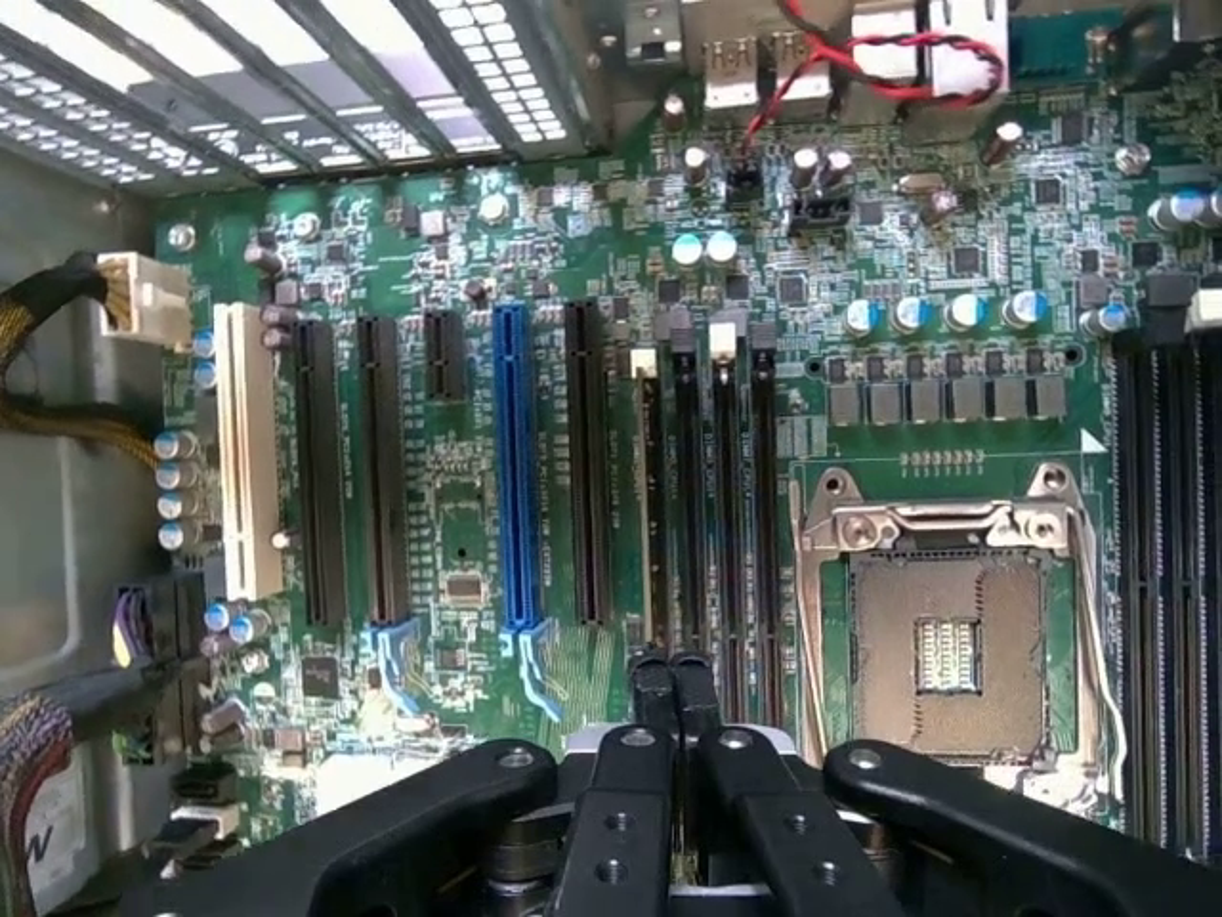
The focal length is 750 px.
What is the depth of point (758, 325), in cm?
18.9
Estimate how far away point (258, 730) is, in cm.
23.4
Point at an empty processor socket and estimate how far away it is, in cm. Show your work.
Position in the image: (946, 650)
Edges: (856, 657), (1043, 657)
Size in pixels = 1043 - 856 = 187 px
Real size ≈ 4.8 cm
Distance from the camera = focal length × real size / size in pixels = 750 × 4.8 / 187 = 19.3 cm
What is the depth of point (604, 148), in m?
0.21
